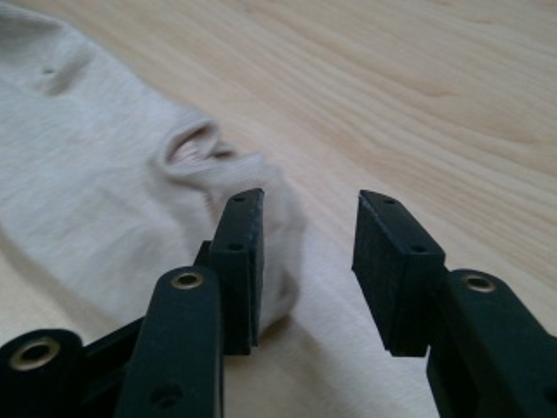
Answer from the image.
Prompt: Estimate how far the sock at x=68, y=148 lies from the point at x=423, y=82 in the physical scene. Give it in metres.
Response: 0.184 m

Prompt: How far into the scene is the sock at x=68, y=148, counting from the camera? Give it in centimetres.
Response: 14.5 cm

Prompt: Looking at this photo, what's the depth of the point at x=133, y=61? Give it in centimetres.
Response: 20.5 cm

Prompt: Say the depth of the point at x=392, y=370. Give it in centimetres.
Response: 12.3 cm

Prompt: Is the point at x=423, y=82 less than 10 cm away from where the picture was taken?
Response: nope

